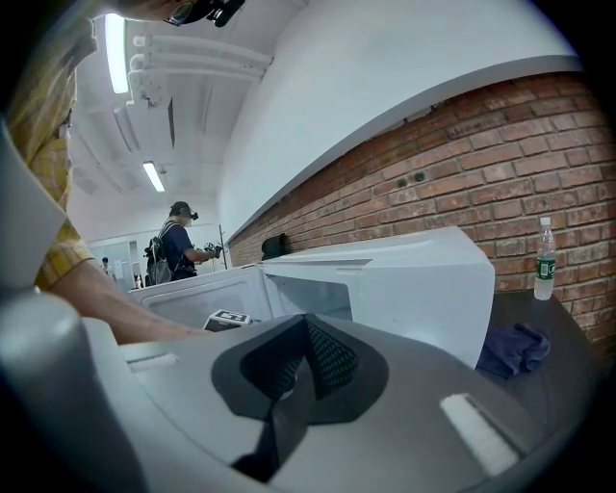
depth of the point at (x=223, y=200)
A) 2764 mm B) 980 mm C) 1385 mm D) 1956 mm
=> A)
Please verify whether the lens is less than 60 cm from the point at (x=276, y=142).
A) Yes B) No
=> B)
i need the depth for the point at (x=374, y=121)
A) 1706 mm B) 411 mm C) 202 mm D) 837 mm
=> B)
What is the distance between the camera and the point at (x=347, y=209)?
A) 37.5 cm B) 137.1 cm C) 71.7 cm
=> C)
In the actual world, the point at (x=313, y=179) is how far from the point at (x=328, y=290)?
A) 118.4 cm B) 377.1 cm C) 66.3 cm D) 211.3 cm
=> C)
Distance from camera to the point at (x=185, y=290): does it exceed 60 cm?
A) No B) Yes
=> A)
